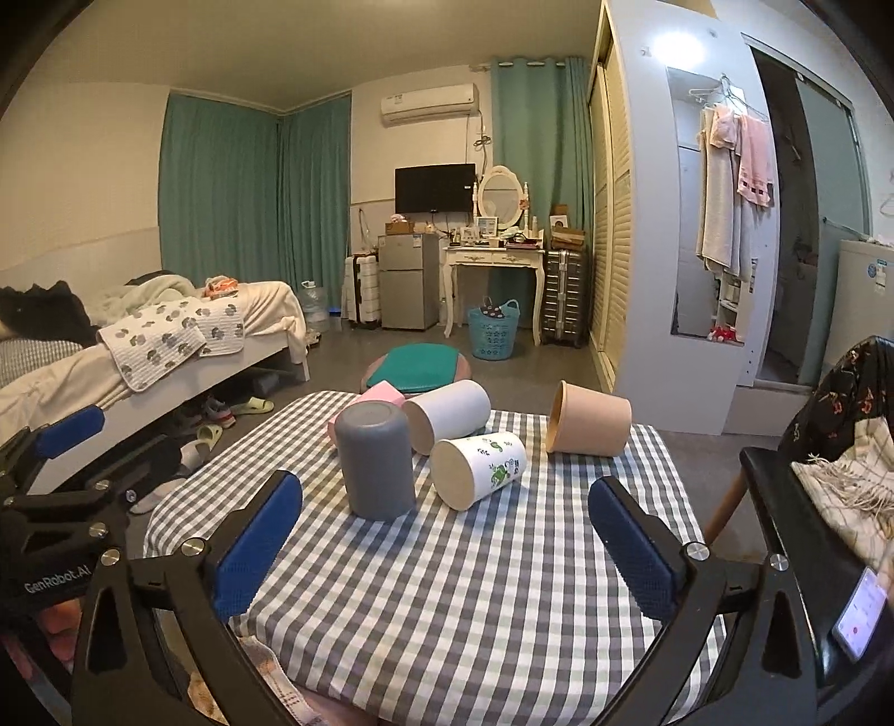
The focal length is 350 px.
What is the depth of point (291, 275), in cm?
355.0
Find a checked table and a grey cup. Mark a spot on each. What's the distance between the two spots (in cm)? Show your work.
Checked table: at (475, 587), depth ≈ 23.2 cm
Grey cup: at (377, 461), depth ≈ 28.3 cm
Gap across the image ≈ 12.2 cm
Depth gap = 28.3 - 23.2 = 5.1 cm
Distance = √(gap across the image² + depth gap²) = √(12.2² + 5.1²) = 13.2 cm
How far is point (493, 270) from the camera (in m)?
2.68
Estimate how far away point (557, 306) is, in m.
2.35
